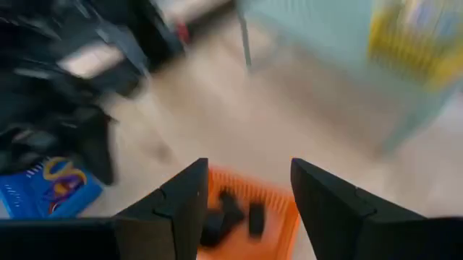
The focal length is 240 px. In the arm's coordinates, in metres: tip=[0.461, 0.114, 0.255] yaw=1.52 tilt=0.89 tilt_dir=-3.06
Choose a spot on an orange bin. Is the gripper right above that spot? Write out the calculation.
Orange bin: pixel (241, 248)
Going straight down, the gripper lands at: (266, 231)
Error right in the image ≈ -0.035 m
Error up in the image ≈ -0.021 m
Image right, in the arm's axes = (cos(yaw), sin(yaw)) = (cos(1.52), sin(1.52)) = (0.051, 0.999)
Image up, in the arm's axes = (-sin(yaw), cos(yaw)) = (-0.999, 0.051)
Move = error right · image right + error up · image up = -0.035 · (0.051, 0.999) + (-0.021) · (-0.999, 0.051) = (0.019, -0.036) m
Target = tip + move = (0.461, 0.114) + (0.019, -0.036) = (0.480, 0.078) m
Length of the move = √(0.019² + (-0.036)²) = 0.041 m
Lined up (within 0.02 m)? 0.041 ≥ 0.02, so no
